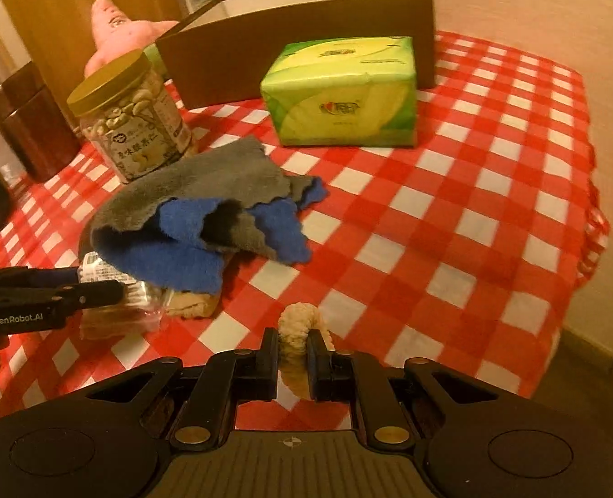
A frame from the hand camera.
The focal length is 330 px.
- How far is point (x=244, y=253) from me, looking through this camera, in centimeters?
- Measured from the camera, point (x=244, y=253) is 25.8 cm away.
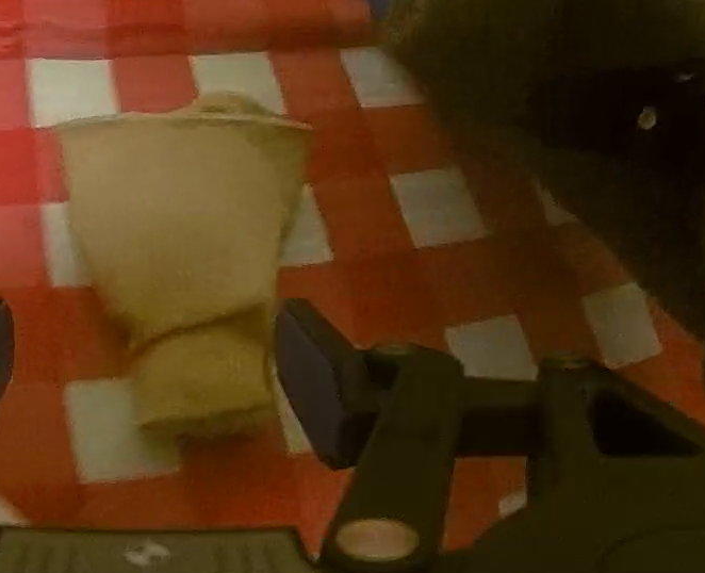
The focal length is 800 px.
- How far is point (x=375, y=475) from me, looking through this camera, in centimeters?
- Measured from the camera, point (x=375, y=475) is 8.0 cm away.
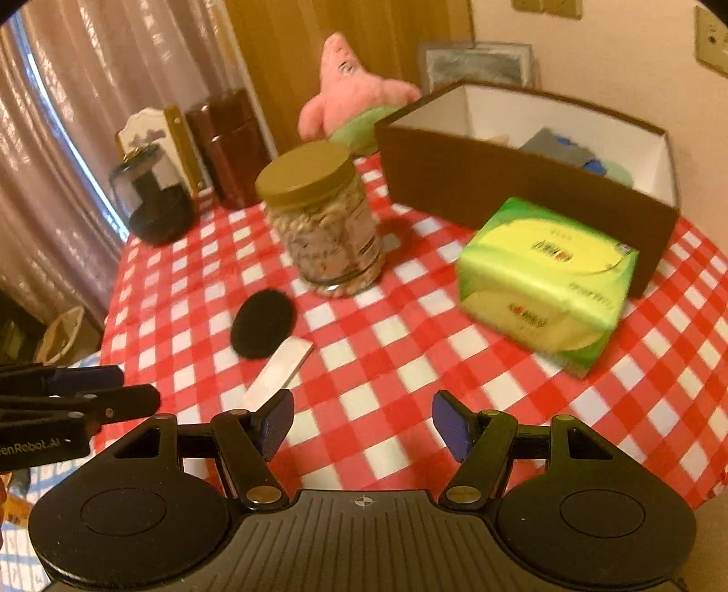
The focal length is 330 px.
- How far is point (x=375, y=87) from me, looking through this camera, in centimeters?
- Measured from the camera, point (x=375, y=87) is 47.0 cm away.
